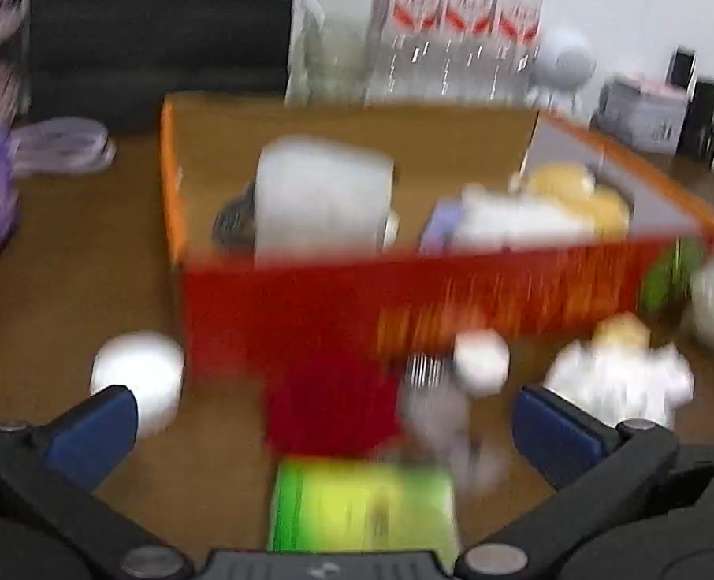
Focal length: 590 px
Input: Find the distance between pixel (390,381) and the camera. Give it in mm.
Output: 251
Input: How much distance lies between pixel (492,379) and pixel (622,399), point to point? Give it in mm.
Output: 66
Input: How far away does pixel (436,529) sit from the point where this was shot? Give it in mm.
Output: 197
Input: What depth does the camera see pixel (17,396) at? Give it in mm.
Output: 244
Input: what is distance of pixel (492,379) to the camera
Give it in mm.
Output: 287
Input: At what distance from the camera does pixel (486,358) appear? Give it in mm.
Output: 295
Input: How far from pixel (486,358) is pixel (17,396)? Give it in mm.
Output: 232
